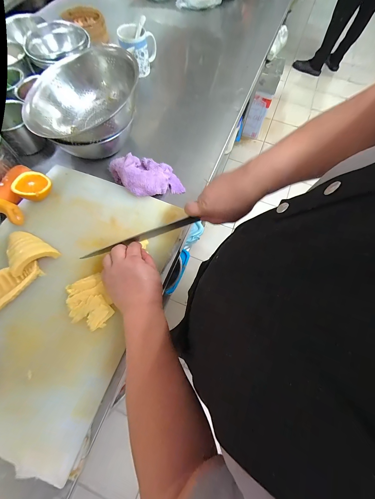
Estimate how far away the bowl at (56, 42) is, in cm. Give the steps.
Opposite edges: (27, 55), (83, 28)
True span ≈ 17.4 cm
Span in pixels = √((83 − 27)² + (55 − 28)²) = 62 px
Focal length ≈ 200 px
Depth = focal length × true span / span in pixels = 200 × 17.4 / 62 = 56.1 cm
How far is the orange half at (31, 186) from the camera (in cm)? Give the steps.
Opposite edges: (10, 186), (51, 186)
True span ≈ 8.8 cm
Span in pixels = 51 − 10 = 41 px
Depth = focal length × true span / span in pixels = 200 × 8.8 / 41 = 42.9 cm
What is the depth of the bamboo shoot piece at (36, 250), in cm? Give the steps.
Opposite edges: (11, 273), (58, 251)
True span ≈ 9.7 cm
Span in pixels = √((58 − 11)² + (273 − 251)²) = 52 px
Depth = focal length × true span / span in pixels = 200 × 9.7 / 52 = 37.3 cm
